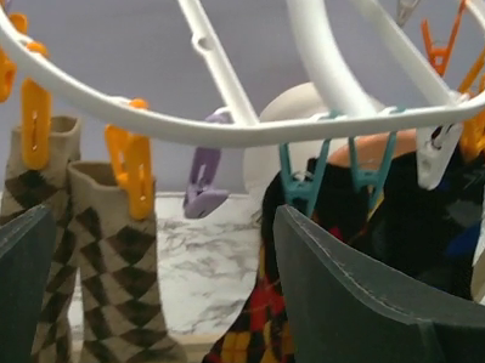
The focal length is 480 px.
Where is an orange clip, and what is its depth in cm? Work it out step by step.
Location: (129, 149)
Endpoints: (114, 174), (151, 167)
Span in pixels = sqrt((151 - 114)**2 + (174 - 167)**2) = 38 px
Real span ~ 2.2 cm
Depth = focal length * real span / span in pixels = 480 * 2.2 / 38 = 27.8 cm
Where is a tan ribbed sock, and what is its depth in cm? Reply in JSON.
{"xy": [29, 189], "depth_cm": 29.0}
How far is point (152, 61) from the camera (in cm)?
72.1
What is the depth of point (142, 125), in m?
0.230
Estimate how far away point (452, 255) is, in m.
0.372
